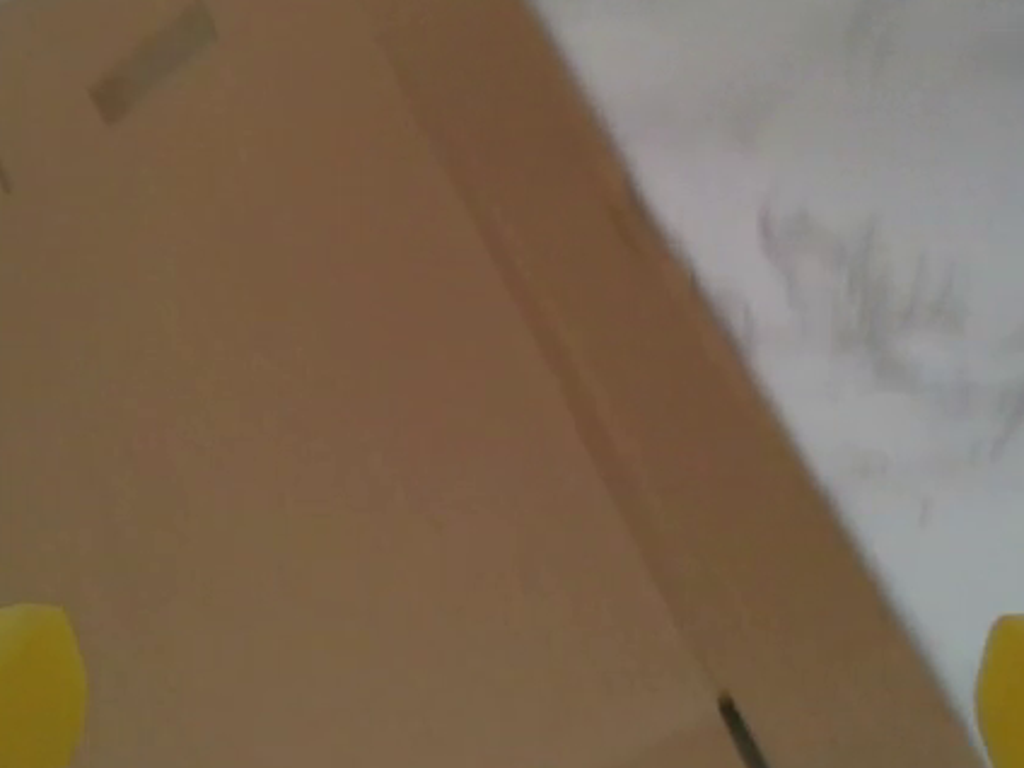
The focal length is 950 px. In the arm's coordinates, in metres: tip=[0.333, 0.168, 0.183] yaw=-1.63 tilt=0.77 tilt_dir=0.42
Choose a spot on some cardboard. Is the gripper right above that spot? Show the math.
Cardboard: at (295, 356)
Going straight down, the gripper lands at: (799, 571)
Offset right in the picture ≈ -0.160 m
Offset up in the picture ≈ 0.066 m
Picture right, in the arm's axes = (cos(yaw), sin(yaw)) = (cos(-1.63), sin(-1.63)) = (-0.059, -0.998)
Picture up, in the arm's axes = (-sin(yaw), cos(yaw)) = (0.998, -0.059)
Move = offset right × picture right + offset up × picture up = -0.160 × (-0.059, -0.998) + 0.066 × (0.998, -0.059) = (0.075, 0.156) m
Target = tip + move = (0.333, 0.168) + (0.075, 0.156) = (0.408, 0.324) m
Distance to move = √(0.075² + 0.156²) = 0.173 m
Lined up (within 0.02 m)? 0.173 ≥ 0.02, so no
